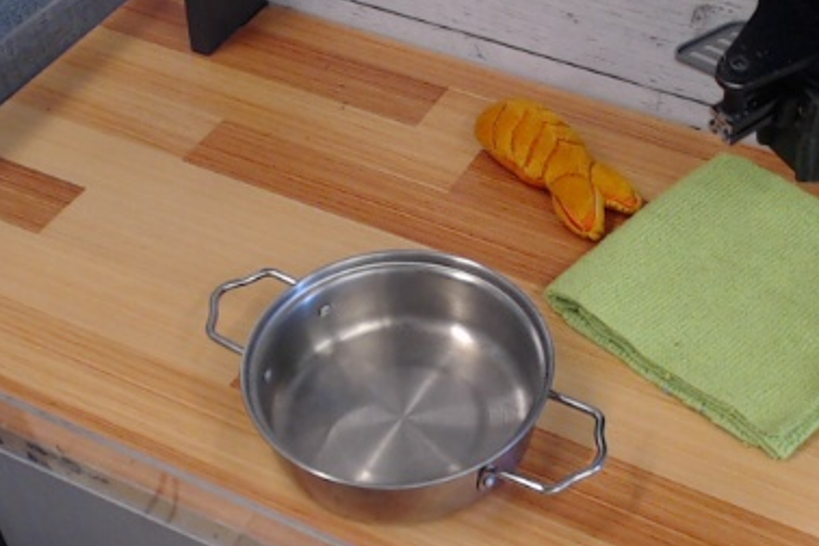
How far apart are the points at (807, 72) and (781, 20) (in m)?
0.018
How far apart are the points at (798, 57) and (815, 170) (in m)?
0.058
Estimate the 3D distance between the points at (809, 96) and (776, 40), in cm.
2.0
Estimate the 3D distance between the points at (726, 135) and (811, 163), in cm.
4.0
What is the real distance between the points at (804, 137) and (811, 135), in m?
0.002
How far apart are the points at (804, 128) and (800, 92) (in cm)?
1.4
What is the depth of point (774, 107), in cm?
39.4
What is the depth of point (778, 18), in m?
0.384
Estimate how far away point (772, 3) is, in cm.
38.7
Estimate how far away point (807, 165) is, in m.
0.417
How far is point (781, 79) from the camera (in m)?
0.393
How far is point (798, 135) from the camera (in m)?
0.402
